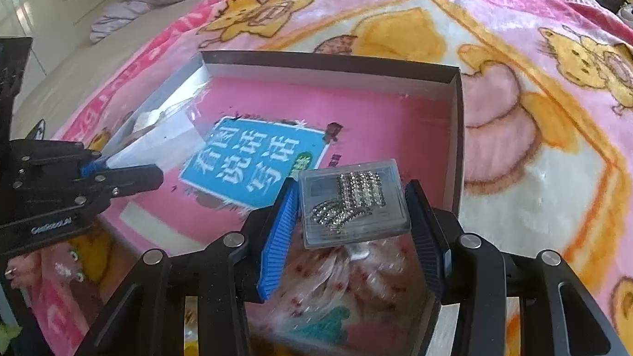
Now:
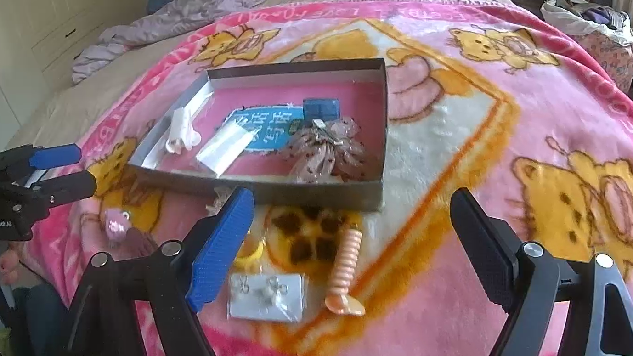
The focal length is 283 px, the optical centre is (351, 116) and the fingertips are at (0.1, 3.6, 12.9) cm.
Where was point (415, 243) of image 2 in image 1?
out of view
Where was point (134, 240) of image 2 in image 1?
[79, 295]
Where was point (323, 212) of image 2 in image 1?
[311, 354]
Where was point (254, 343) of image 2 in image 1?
out of view
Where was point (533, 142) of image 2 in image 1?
out of view
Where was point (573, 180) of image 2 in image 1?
out of view
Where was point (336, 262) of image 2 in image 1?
out of view
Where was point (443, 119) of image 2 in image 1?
[539, 196]
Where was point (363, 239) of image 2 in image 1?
out of view
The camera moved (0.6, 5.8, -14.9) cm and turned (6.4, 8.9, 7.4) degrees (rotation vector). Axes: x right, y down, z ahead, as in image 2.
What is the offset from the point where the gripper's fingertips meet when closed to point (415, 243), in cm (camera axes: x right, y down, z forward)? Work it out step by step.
Same point in image 1: out of view, so can't triangulate
Depth by eye: about 21.4 cm
Right of the camera: about 5.3 cm
Down from the camera: about 10.5 cm
Offset = (right, down, depth) - fingertips = (5.3, 10.5, 21.4) - (0.1, 3.6, 12.9) = (5.2, 6.9, 8.5) cm
Would closing now pinch that exact spot? no
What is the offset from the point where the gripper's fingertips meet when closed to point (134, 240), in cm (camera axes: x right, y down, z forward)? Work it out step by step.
Same point in image 1: (79, 295)
Lens distortion: too large to triangulate
Depth by eye: about 20.5 cm
Right of the camera: about -22.3 cm
Down from the camera: about 12.8 cm
Offset = (right, down, depth) - fingertips = (-22.3, 12.8, 20.5) - (0.1, 3.6, 12.9) = (-22.4, 9.2, 7.6) cm
Would closing now pinch that exact spot? no
